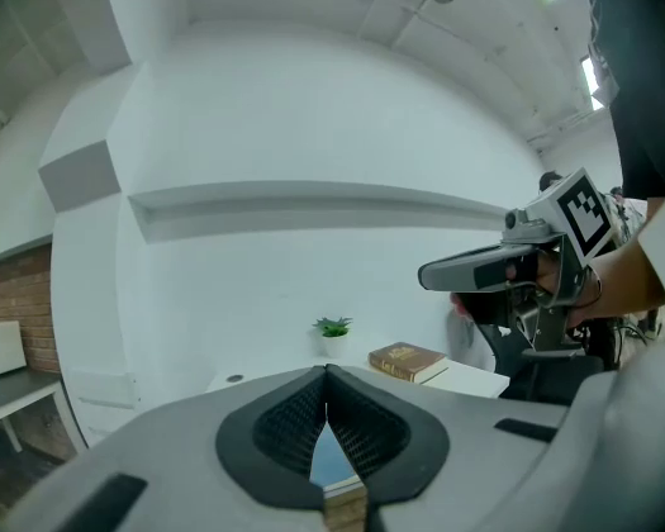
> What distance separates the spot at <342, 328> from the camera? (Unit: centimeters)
Approximately 77.9 cm
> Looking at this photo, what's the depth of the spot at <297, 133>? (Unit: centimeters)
Approximately 72.0 cm
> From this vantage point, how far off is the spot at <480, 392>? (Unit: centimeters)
Approximately 36.0 cm
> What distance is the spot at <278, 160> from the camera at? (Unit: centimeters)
Approximately 68.0 cm
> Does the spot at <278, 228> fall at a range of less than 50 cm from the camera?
No
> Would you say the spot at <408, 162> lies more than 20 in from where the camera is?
Yes
